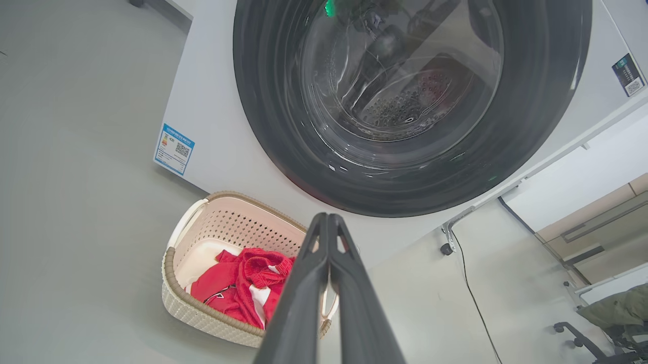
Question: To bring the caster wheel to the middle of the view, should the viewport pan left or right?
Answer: right

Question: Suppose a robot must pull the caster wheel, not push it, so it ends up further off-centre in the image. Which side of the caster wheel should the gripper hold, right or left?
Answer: right

